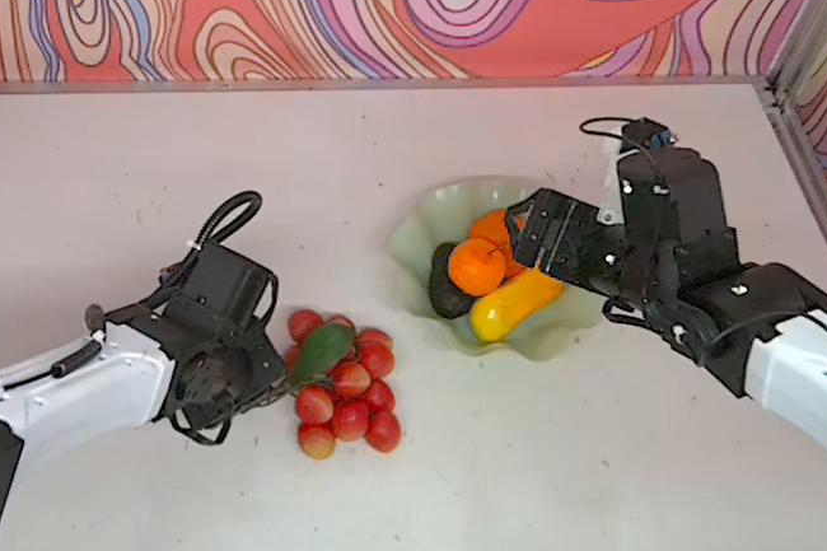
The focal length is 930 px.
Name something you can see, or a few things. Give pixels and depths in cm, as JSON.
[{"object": "dark fake avocado", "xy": [448, 300], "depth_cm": 97.7}, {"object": "small orange tangerine with stem", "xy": [476, 269], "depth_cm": 96.2}]
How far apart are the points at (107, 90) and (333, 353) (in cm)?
57.2
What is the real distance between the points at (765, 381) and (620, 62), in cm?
77.2
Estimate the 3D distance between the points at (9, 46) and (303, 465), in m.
0.68
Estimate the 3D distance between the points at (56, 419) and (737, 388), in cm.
42.4
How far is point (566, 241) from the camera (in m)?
0.75
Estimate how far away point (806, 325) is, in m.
0.57
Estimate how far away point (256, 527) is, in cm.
87.8
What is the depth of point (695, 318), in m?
0.60
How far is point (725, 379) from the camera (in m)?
0.60
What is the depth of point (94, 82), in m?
1.27
